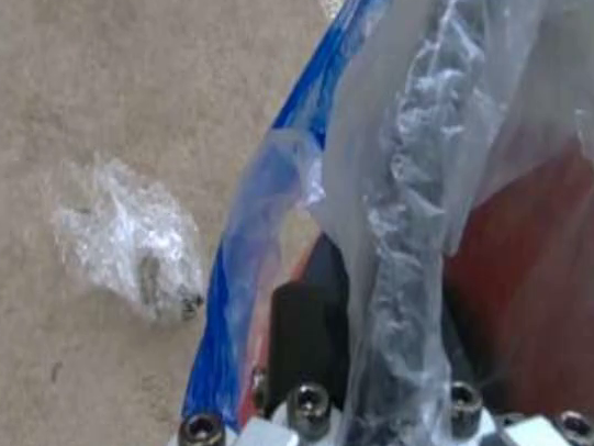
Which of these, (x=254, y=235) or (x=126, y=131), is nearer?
(x=254, y=235)

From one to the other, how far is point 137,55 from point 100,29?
1.72 inches

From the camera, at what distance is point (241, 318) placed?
15.8cm

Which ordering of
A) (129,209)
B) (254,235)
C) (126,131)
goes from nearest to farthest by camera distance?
(254,235)
(129,209)
(126,131)

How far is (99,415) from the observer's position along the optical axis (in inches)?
17.35

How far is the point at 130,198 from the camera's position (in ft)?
1.512

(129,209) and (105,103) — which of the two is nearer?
(129,209)

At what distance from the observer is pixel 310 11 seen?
702mm

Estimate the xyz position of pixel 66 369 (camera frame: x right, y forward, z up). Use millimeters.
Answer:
(-193, 446, -92)

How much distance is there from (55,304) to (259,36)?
33.5 cm

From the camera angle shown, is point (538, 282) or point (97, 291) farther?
point (97, 291)

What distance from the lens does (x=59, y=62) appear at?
0.556 m

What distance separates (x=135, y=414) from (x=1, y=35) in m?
0.320

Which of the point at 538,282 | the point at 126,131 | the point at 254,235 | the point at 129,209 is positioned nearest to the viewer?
the point at 254,235

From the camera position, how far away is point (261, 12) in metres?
0.672

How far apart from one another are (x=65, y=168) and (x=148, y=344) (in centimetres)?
15.3

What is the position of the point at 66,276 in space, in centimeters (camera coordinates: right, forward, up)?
(-20.4, 47.6, -3.6)

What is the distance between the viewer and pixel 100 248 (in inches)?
17.99

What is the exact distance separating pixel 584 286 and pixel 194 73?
490mm

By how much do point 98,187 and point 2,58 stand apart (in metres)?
0.173

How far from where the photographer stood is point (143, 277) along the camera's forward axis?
456 mm

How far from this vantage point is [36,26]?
1.846ft

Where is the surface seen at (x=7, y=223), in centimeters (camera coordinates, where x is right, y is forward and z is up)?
(-25.6, 47.7, -0.1)
